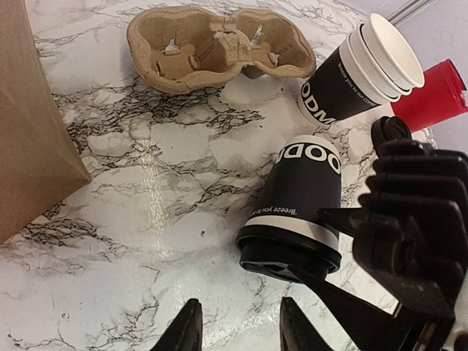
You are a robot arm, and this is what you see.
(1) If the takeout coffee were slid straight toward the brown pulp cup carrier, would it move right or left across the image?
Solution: left
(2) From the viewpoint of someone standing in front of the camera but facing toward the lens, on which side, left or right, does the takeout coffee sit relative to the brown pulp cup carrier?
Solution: left
